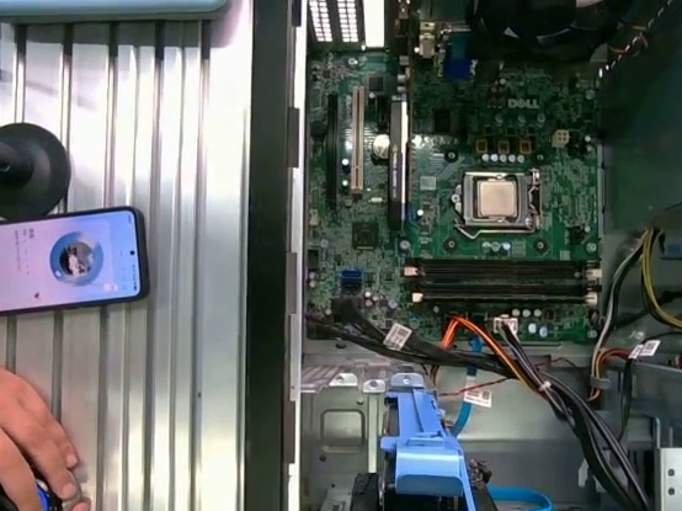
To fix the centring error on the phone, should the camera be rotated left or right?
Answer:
left
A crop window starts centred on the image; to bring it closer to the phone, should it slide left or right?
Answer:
left
